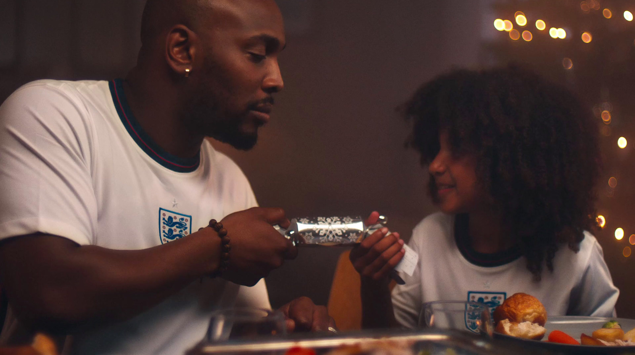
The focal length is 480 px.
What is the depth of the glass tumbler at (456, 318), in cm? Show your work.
Edges: (420, 310), (492, 321)
Real size ≈ 9.4 cm
Apparent size = sqrt((492 - 420)^2 + (321 - 310)^2) = 73 px
Distance from the camera = focal length * real size / apparent size = 480 * 9.4 / 73 = 61.8 cm
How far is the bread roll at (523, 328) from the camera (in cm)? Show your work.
Edges: (496, 324), (545, 333)
Real size ≈ 7.4 cm
Apparent size = sqrt((545 - 496)^2 + (333 - 324)^2) = 50 px
Distance from the camera = focal length * real size / apparent size = 480 * 7.4 / 50 = 71.0 cm
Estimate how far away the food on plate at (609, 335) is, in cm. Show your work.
Edges: (591, 335), (624, 335)
Real size ≈ 4.8 cm
Apparent size = 624 - 591 = 33 px
Distance from the camera = focal length * real size / apparent size = 480 * 4.8 / 33 = 69.8 cm
